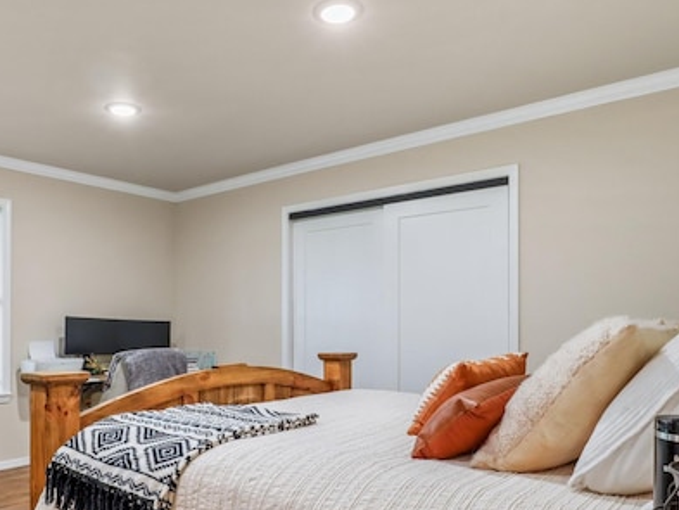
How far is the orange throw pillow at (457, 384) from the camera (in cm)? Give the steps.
Endpoints: (412, 416), (527, 353)
Physical size ≈ 43.7 cm
Size in the image = √((527 - 412)² + (416 - 353)²) = 131 px
Focal length ≈ 580 px
Distance from the camera = focal length × physical size / size in the image = 580 × 43.7 / 131 = 193.5 cm
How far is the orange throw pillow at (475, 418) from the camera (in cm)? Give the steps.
Endpoints: (412, 456), (525, 377)
Physical size ≈ 38.9 cm
Size in the image = √((525 - 412)² + (456 - 377)²) = 138 px
Distance from the camera = focal length × physical size / size in the image = 580 × 38.9 / 138 = 163.5 cm
